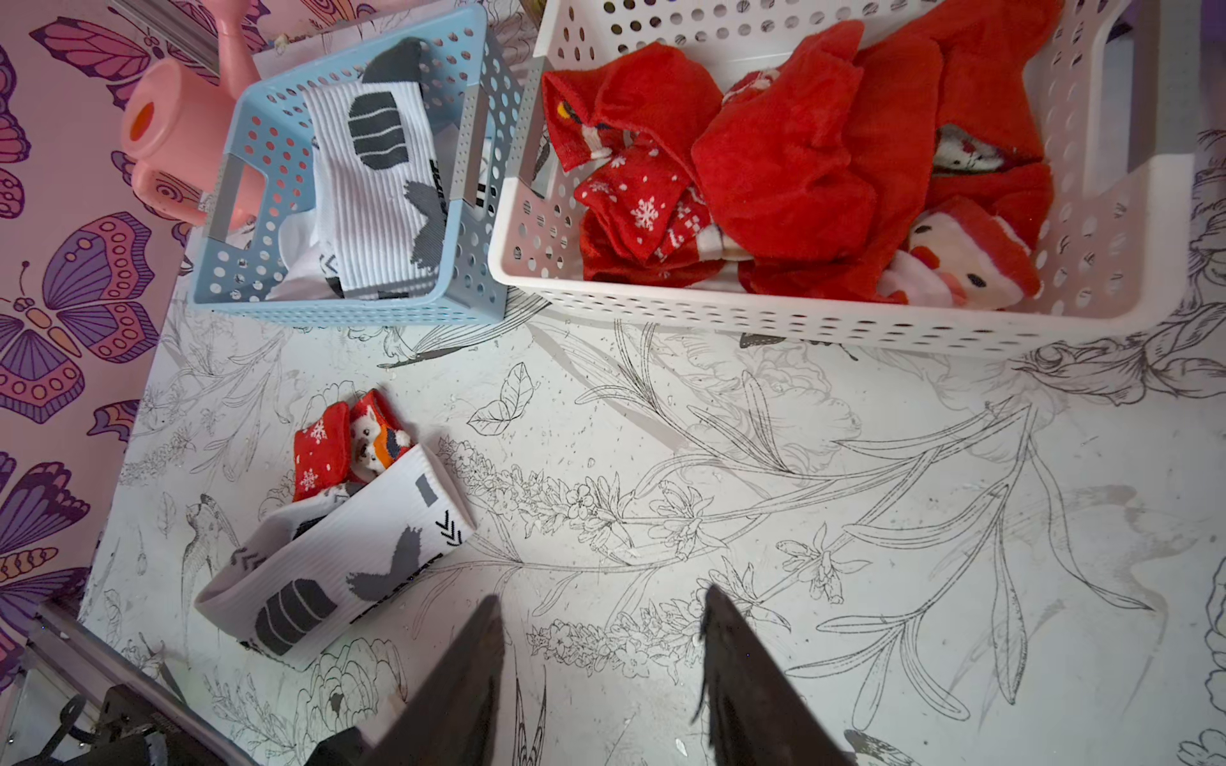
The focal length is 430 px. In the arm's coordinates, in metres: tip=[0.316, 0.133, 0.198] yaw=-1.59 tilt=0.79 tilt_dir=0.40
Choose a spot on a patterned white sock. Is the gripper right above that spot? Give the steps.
Patterned white sock: pixel (346, 570)
Where the gripper would land: (720, 537)
Gap right in the image ≈ -0.280 m
Gap up in the image ≈ -0.033 m
Image right, in the arm's axes = (cos(yaw), sin(yaw)) = (cos(-1.59), sin(-1.59)) = (-0.019, -1.000)
Image up, in the arm's axes = (-sin(yaw), cos(yaw)) = (1.000, -0.019)
Move = gap right × image right + gap up × image up = -0.280 × (-0.019, -1.000) + (-0.033) × (1.000, -0.019) = (-0.028, 0.281) m
New position = tip + move = (0.316, 0.133) + (-0.028, 0.281) = (0.288, 0.414) m
Length of the move = √((-0.028)² + 0.281²) = 0.282 m
Lined up (within 0.02 m)? 0.282 ≥ 0.02, so no
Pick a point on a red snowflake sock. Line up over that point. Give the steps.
Red snowflake sock: pixel (323, 449)
Where the gripper would land: (720, 537)
Gap right in the image ≈ -0.325 m
Gap up in the image ≈ 0.054 m
Image right, in the arm's axes = (cos(yaw), sin(yaw)) = (cos(-1.59), sin(-1.59)) = (-0.019, -1.000)
Image up, in the arm's axes = (-sin(yaw), cos(yaw)) = (1.000, -0.019)
Move = gap right × image right + gap up × image up = -0.325 × (-0.019, -1.000) + 0.054 × (1.000, -0.019) = (0.060, 0.324) m
New position = tip + move = (0.316, 0.133) + (0.060, 0.324) = (0.376, 0.457) m
Length of the move = √(0.060² + 0.324²) = 0.330 m
Lined up already (within 0.02 m)? 0.330 ≥ 0.02, so no
